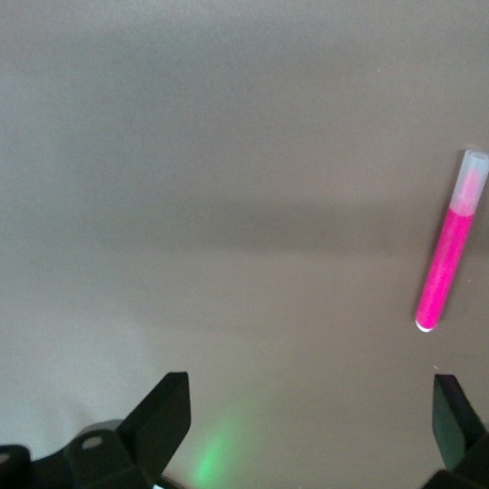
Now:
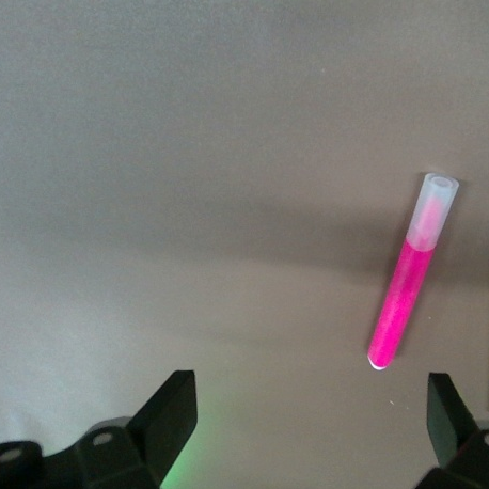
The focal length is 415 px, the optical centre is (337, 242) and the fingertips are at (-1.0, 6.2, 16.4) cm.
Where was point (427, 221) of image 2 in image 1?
[468, 189]
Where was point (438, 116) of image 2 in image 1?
[473, 102]
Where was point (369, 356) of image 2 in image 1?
[417, 319]
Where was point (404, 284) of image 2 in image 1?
[449, 247]
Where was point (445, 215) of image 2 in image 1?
[483, 184]
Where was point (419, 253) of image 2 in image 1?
[462, 218]
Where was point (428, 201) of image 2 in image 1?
[469, 172]
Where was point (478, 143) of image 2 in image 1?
out of view
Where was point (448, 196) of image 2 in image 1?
[486, 168]
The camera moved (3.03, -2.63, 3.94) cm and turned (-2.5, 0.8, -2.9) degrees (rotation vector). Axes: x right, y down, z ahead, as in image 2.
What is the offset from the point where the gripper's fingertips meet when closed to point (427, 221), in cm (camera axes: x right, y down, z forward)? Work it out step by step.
Same point in image 1: (468, 189)
Lens distortion: small
Corrected for the turn = (468, 189) rotated by (2.5, -0.8, 2.9) degrees = (465, 177)
Shift in y = 177 - 221 = -44 px
Pixels from centre = 177 - 242 = -65 px
Depth = (focal length × move down - pixels from centre × move ahead) / shift = (415 × (-2.63) - (-65) × 3.94) / (-44) = (-1091.45 - (-256.1)) / (-44) = -835.35 / (-44) = 19.0 cm
Right of the camera = (x - centre x) × depth / focal length = (427 - 337) × 19.0 / 415 = 4.1 cm
Down from the camera = (y - centre y) × depth / focal length = (221 - 242) × 19.0 / 415 = -1.0 cm
Offset = (right, down, depth) - fingertips = (4.1, -1.0, 19.0) - (-1.0, 6.2, 16.4) = (5.1, -7.2, 2.6) cm
Between the fingers? no
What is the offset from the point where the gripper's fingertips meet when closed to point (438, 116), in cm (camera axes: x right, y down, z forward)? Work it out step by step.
Same point in image 1: (473, 102)
Lens distortion: small
Corrected for the turn = (473, 102) rotated by (2.5, -0.8, 2.9) degrees = (476, 89)
Shift in x = 476 - 438 = 38 px
Pixels from centre = 476 - 337 = 139 px
Depth = (focal length × move right - pixels from centre × move ahead) / shift = (415 × 3.03 - 139 × 3.94) / 38 = (1257.45 - 547.66) / 38 = 709.79 / 38 = 18.7 cm
Right of the camera = (x - centre x) × depth / focal length = (438 - 337) × 18.7 / 415 = 4.6 cm
Down from the camera = (y - centre y) × depth / focal length = (116 - 242) × 18.7 / 415 = -5.7 cm
Offset = (right, down, depth) - fingertips = (4.6, -5.7, 18.7) - (-1.0, 6.2, 16.4) = (5.6, -11.9, 2.3) cm
Between the fingers? no
